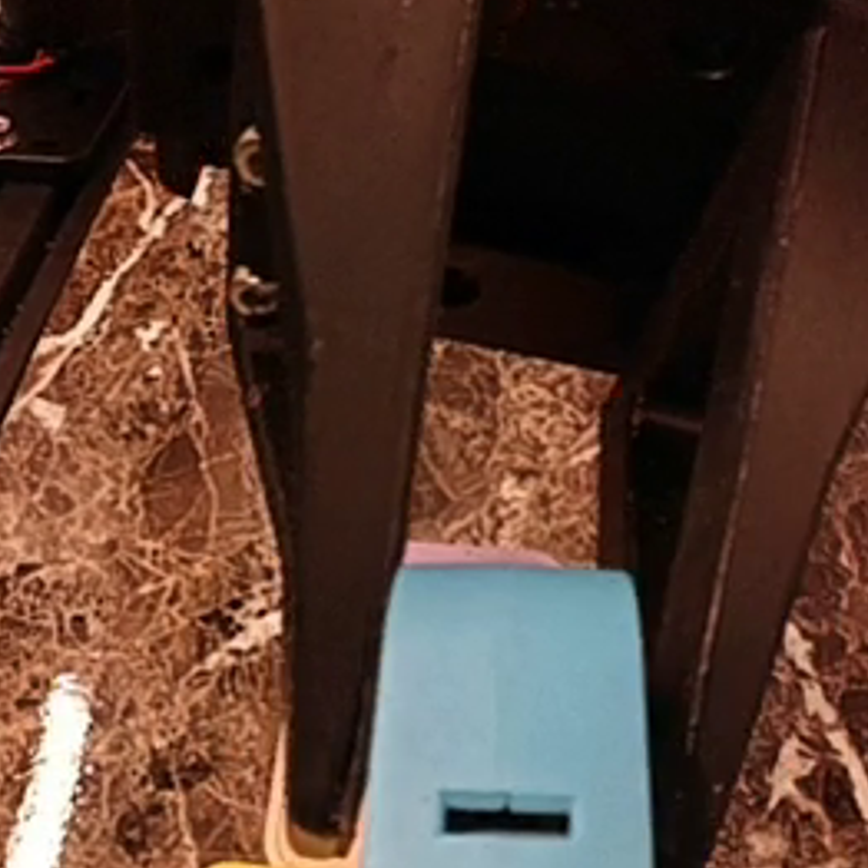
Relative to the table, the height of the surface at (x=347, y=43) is 175 mm.
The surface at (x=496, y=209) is 141 mm above the table.
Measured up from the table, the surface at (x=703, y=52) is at 170 mm.
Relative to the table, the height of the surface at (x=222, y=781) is 0 mm.
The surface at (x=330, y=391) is 160 mm above the table.
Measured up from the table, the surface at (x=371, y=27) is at 176 mm.
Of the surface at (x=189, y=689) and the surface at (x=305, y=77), the surface at (x=305, y=77) is higher.
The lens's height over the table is 216 mm.
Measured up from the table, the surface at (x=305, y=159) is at 170 mm.
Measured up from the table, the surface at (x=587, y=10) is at 172 mm.
